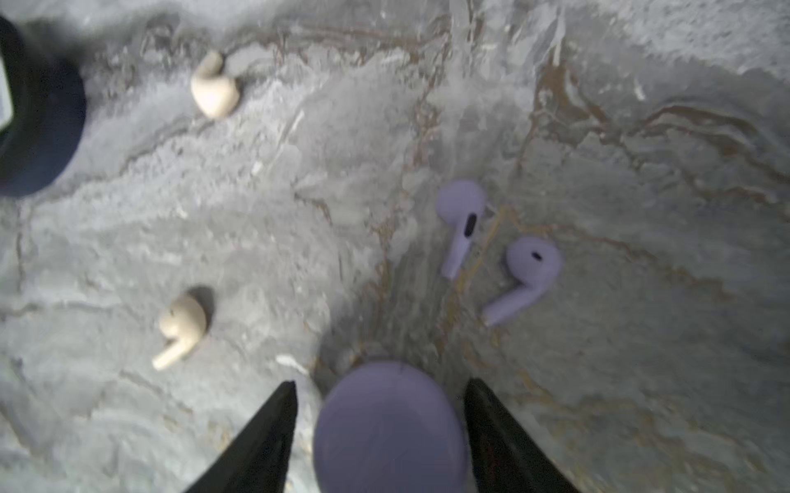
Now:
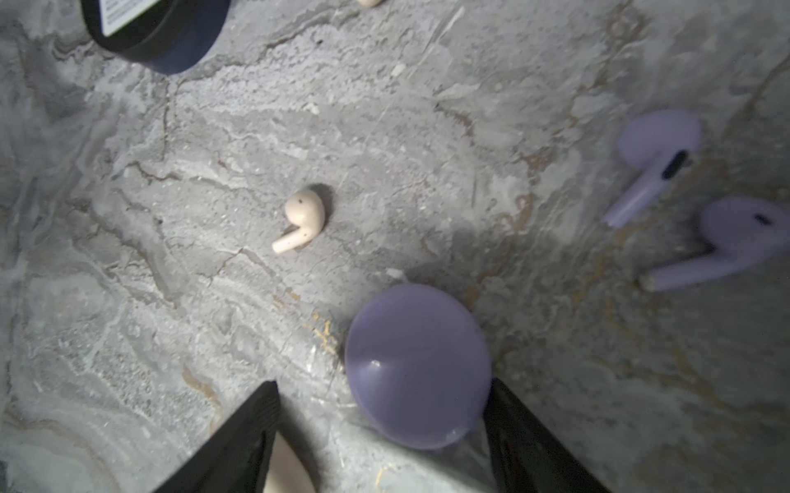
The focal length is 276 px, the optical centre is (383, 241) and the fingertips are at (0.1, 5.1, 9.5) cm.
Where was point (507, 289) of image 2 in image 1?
[384, 350]
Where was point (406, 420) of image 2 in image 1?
out of view
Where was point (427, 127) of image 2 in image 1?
[290, 216]
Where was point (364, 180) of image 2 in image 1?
[241, 274]
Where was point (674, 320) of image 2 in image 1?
[513, 344]
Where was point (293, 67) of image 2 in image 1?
[157, 176]
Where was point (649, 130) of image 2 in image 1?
[450, 198]
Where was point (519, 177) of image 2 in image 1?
[374, 247]
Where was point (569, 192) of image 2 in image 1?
[414, 253]
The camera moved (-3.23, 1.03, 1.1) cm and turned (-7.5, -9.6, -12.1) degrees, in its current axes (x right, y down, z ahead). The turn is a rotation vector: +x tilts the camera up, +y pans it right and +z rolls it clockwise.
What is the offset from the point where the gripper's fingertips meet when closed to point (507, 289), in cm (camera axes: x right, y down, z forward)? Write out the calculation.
In image 1: (384, 350)
Lens distortion: small
With the camera's turn undone = (384, 350) rotated by (7.5, 9.6, 12.1) degrees = (411, 314)
Shift in x = 411 - 507 = -96 px
Pixels from centre = 411 - 383 = 28 px
Depth = (focal length * move right - pixels from centre * move ahead) / shift = (276 * (-3.23) - 28 * 1.1) / (-96) = (-891.48 - 30.8) / (-96) = -922.28 / (-96) = 9.6 cm
Right of the camera = (x - centre x) * depth / focal length = (507 - 383) * 9.6 / 276 = 4.3 cm
Down from the camera = (y - centre y) * depth / focal length = (289 - 241) * 9.6 / 276 = 1.7 cm
From the fingertips = (right, down, depth) - fingertips = (4.3, 1.7, 9.6) - (0.1, 5.1, 9.5) = (4.2, -3.4, 0.1) cm
Between the fingers? no
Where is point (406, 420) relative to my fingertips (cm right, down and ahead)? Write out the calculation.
In image 1: out of view, so can't triangulate
Estimated depth ≈ 8.9 cm
Right of the camera ≈ 0.8 cm
Down from the camera ≈ 5.4 cm
From the fingertips = (right, down, depth) - fingertips = (0.8, 5.4, 8.9) - (0.1, 5.1, 9.5) = (0.7, 0.3, -0.6) cm
Between the fingers? yes
